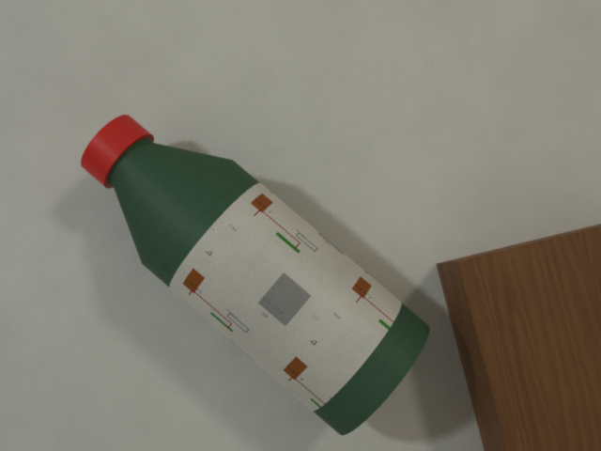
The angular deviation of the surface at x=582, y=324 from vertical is 90°.
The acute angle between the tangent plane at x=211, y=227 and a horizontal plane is 5°.
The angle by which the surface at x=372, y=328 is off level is 25°.
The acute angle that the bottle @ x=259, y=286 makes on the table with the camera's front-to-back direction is 54°.
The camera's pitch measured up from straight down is 5°.
